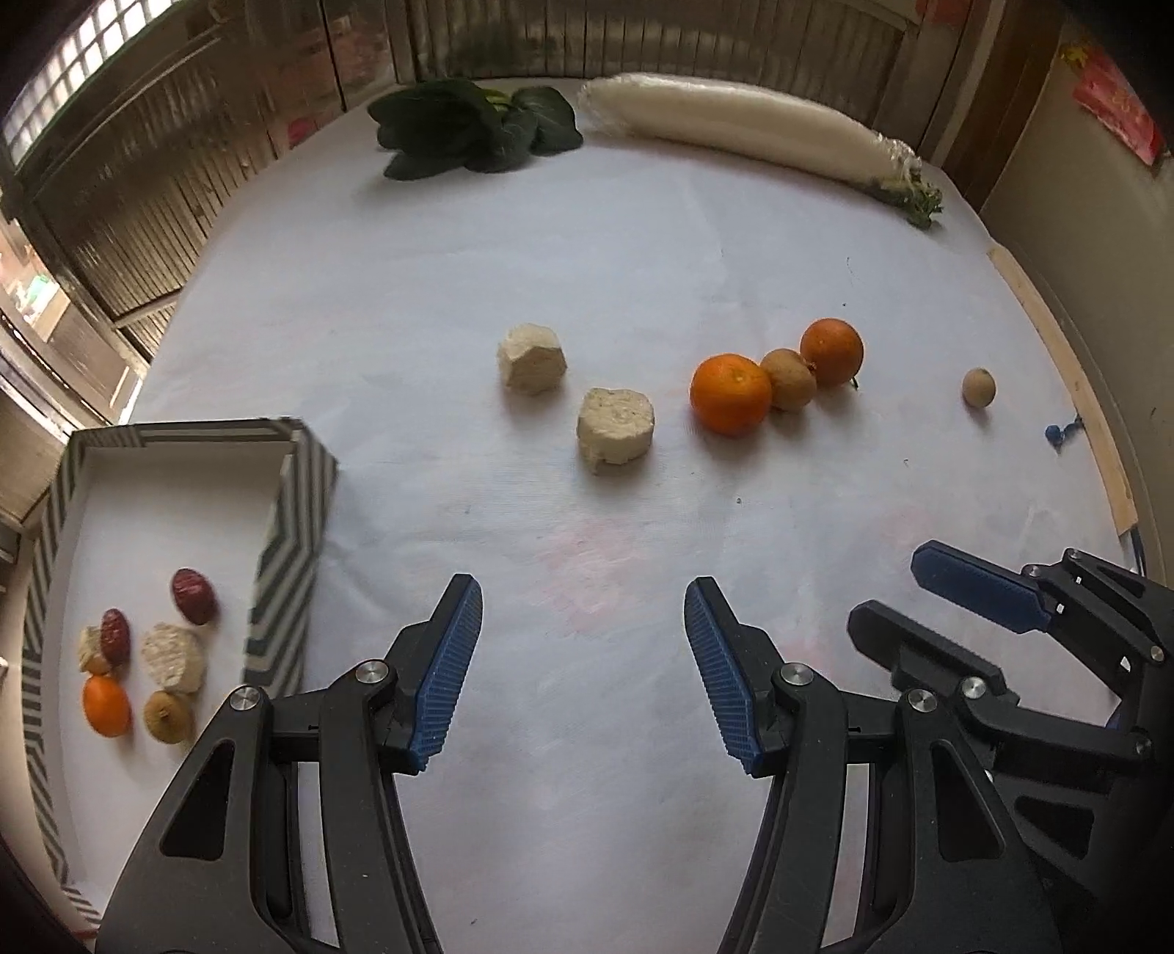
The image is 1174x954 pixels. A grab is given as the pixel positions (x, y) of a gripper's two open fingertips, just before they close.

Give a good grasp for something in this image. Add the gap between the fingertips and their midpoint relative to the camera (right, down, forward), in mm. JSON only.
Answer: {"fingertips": [[666, 375], [781, 437]], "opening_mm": 56, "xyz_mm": [60, -31, 181]}

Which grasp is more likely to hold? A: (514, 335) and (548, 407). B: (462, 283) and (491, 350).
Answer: A

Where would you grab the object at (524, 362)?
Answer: [[455, 393], [606, 352]]

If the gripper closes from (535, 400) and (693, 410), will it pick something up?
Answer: No

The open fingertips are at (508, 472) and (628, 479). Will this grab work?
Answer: No

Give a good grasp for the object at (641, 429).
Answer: [[550, 431], [677, 434]]

